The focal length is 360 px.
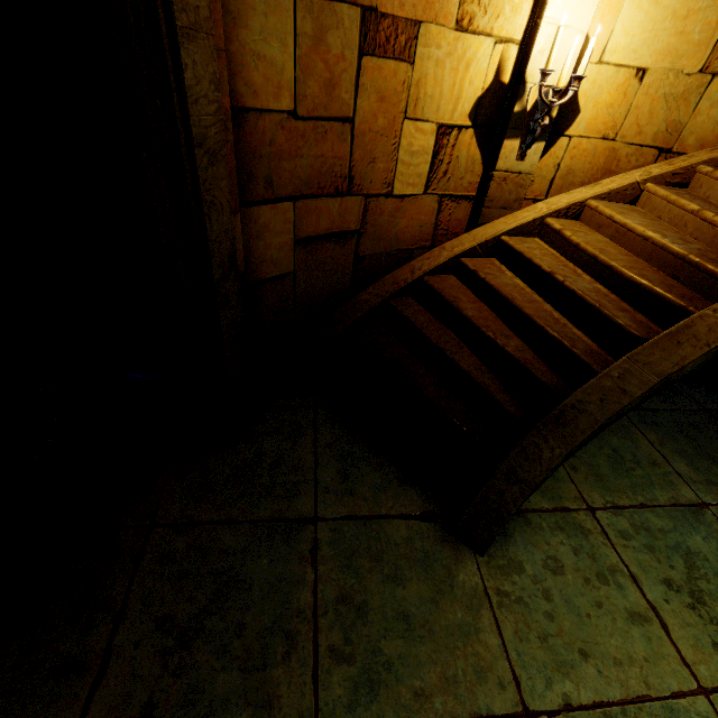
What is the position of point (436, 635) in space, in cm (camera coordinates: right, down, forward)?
(47, 166, 216)

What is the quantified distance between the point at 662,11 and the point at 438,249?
2.72 m

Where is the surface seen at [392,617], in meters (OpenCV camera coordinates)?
(0.20, 1.59, 2.20)

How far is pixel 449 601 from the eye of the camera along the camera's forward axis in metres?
2.30

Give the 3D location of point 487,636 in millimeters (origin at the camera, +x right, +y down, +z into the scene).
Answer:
(781, 1687, 2182)

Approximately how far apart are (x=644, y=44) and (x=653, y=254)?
2.09 m

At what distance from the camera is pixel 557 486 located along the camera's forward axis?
10.1 ft

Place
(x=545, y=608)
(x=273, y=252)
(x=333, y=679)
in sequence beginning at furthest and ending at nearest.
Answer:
(x=273, y=252) → (x=545, y=608) → (x=333, y=679)

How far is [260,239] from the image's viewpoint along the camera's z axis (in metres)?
2.99

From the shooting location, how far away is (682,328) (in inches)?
91.4

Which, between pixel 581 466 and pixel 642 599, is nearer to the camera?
pixel 642 599

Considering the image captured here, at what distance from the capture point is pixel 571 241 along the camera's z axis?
3.47 metres

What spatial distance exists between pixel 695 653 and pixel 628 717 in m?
0.69

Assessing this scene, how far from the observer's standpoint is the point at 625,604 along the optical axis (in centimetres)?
242

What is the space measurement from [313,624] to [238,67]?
11.3 feet

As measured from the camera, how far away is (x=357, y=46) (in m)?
2.68

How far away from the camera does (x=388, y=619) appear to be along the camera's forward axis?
2.19 meters

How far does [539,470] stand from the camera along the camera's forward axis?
2496 mm

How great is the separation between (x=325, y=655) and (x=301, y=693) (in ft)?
0.66

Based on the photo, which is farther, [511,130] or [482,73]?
[511,130]

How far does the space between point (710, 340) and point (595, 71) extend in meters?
2.90

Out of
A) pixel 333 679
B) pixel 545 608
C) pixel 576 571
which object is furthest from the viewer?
pixel 576 571

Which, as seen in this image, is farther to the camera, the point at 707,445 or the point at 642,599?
the point at 707,445
